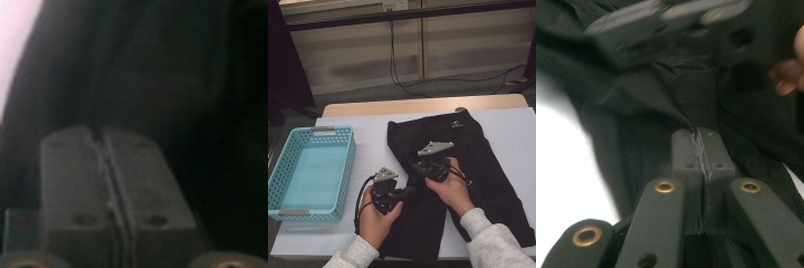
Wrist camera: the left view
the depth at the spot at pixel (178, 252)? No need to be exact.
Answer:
Measured from the camera, the spot at pixel (178, 252) is 8 centimeters away.
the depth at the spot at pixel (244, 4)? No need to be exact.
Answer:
Measured from the camera, the spot at pixel (244, 4) is 19 centimeters away.
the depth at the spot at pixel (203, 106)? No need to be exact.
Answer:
Measured from the camera, the spot at pixel (203, 106) is 17 centimeters away.
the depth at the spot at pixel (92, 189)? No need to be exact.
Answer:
Measured from the camera, the spot at pixel (92, 189) is 9 centimeters away.
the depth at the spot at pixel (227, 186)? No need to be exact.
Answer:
Measured from the camera, the spot at pixel (227, 186) is 16 centimeters away.
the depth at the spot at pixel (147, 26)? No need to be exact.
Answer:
Measured from the camera, the spot at pixel (147, 26) is 19 centimeters away.
